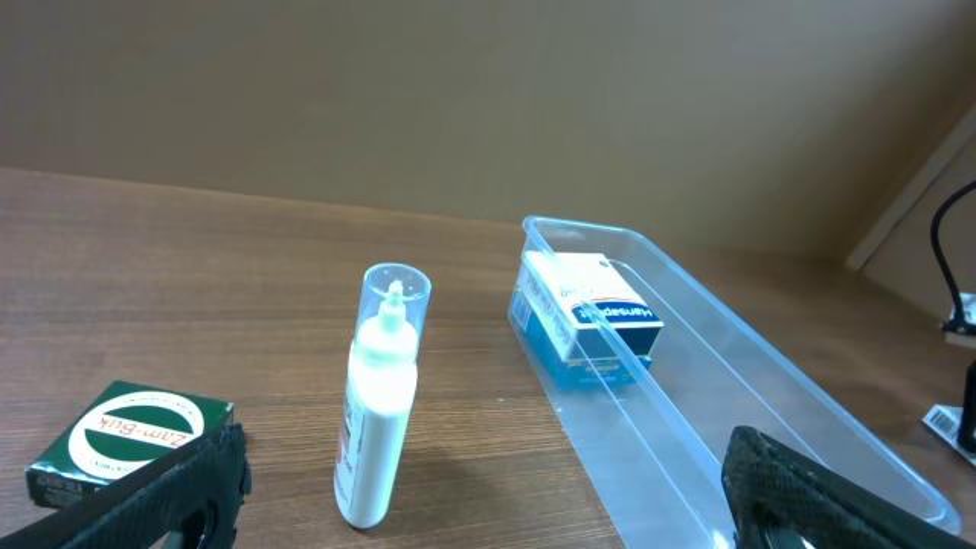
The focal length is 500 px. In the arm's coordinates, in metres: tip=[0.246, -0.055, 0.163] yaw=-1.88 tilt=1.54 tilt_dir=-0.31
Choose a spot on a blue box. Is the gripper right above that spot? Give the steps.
Blue box: at (587, 311)
Going straight down, the gripper lands: below the image
Error right in the image ~ 0.088 m
Error up in the image ~ 0.211 m
Image right, in the arm's axes = (cos(yaw), sin(yaw)) = (cos(-1.88), sin(-1.88)) = (-0.304, -0.953)
Image up, in the arm's axes = (-sin(yaw), cos(yaw)) = (0.953, -0.304)
Move = error right * image right + error up * image up = 0.088 * (-0.304, -0.953) + 0.211 * (0.953, -0.304) = (0.174, -0.148) m
Target = tip + move = (0.246, -0.055) + (0.174, -0.148) = (0.420, -0.203) m
Distance to move = sqrt(0.174**2 + (-0.148)**2) = 0.228 m
Lined up (within 0.02 m)? 0.228 >= 0.02, so no
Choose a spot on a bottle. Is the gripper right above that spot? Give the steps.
Bottle: at (378, 404)
Going straight down, the gripper lands: below the image
Error right in the image ~ -0.027 m
Error up in the image ~ 0.093 m
Image right, in the arm's axes = (cos(yaw), sin(yaw)) = (cos(-1.88), sin(-1.88)) = (-0.304, -0.953)
Image up, in the arm's axes = (-sin(yaw), cos(yaw)) = (0.953, -0.304)
Move = error right * image right + error up * image up = -0.027 * (-0.304, -0.953) + 0.093 * (0.953, -0.304) = (0.097, -0.003) m
Target = tip + move = (0.246, -0.055) + (0.097, -0.003) = (0.343, -0.058) m
Distance to move = sqrt(0.097**2 + (-0.003)**2) = 0.097 m
Lined up (within 0.02 m)? 0.097 >= 0.02, so no
